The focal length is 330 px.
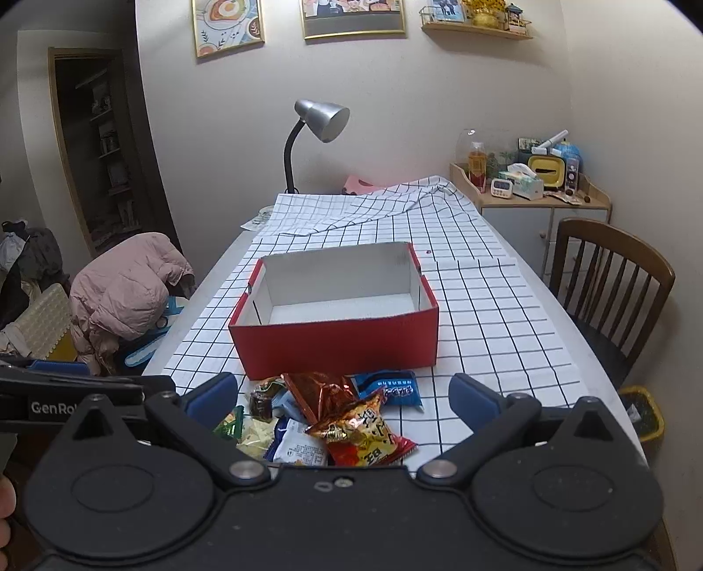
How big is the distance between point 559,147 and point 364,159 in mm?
842

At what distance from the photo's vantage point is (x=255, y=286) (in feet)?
1.761

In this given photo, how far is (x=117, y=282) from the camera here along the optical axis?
100.3cm

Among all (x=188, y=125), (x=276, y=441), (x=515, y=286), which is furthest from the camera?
(x=188, y=125)

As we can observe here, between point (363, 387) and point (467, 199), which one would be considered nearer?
point (363, 387)

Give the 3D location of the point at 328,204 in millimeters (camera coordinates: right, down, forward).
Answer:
(-60, -333, 1122)

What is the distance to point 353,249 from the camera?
59.4 cm

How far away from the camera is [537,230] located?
3.321 ft

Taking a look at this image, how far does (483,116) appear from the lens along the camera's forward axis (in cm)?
110.5

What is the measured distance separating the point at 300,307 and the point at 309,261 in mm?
96

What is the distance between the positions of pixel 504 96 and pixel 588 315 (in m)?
0.926

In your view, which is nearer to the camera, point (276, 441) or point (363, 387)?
point (276, 441)

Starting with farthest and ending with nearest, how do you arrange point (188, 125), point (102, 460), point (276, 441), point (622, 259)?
point (188, 125)
point (622, 259)
point (276, 441)
point (102, 460)

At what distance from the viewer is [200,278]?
1.550 meters

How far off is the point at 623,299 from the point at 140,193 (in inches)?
134.29

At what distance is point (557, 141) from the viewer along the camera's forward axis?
3.483 ft

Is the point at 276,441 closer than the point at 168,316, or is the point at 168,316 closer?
the point at 276,441

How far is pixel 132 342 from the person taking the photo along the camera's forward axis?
3.523 ft

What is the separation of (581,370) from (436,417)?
25.1 centimetres

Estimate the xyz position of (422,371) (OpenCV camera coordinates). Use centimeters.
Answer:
(11.3, 10.6, 46.3)

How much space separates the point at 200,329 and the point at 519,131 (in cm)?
138.7

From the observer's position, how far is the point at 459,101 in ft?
3.551

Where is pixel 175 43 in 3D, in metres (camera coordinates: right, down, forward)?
(-0.724, -1.087, 0.924)
